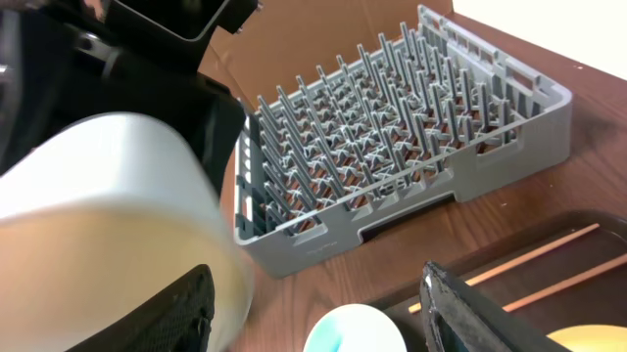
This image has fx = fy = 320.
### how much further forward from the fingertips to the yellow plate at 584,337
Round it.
14 centimeters.

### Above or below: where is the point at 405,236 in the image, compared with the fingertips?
Above.

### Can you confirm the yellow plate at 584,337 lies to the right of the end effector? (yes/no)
Yes.

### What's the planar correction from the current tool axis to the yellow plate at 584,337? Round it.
Right: 26 centimeters, down: 20 centimeters.

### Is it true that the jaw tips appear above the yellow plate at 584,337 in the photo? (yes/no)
Yes.

